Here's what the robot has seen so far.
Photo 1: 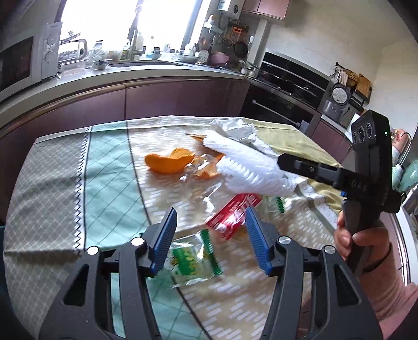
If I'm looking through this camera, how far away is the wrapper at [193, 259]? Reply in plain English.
About 13.1 centimeters from the camera.

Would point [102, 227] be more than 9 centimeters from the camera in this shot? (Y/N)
Y

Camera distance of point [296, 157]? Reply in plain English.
15.0 centimeters or so.

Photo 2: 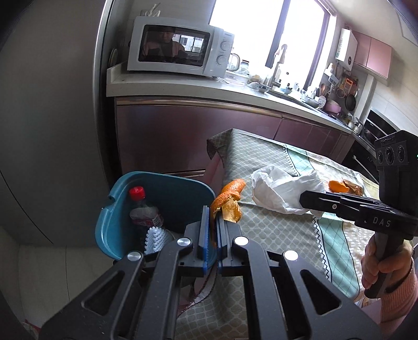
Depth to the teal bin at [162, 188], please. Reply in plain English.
The depth is 32.4 centimeters.

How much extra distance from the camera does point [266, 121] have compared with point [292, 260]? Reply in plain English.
The gap is 61.9 centimeters.

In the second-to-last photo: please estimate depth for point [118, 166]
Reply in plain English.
About 22.4 centimeters.

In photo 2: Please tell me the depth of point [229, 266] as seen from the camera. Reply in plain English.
Depth: 6.4 centimeters.

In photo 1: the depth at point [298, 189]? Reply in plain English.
Maybe 30.4 centimeters.

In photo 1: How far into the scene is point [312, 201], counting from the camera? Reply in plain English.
I'd say 28.0 centimeters.

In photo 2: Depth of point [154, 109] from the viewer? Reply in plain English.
Depth: 46.4 centimeters.

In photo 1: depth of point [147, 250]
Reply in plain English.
It's 7.3 centimeters away.

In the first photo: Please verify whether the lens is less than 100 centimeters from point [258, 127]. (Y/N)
Y

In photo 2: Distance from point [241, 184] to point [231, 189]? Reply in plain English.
Around 1.4 centimeters.

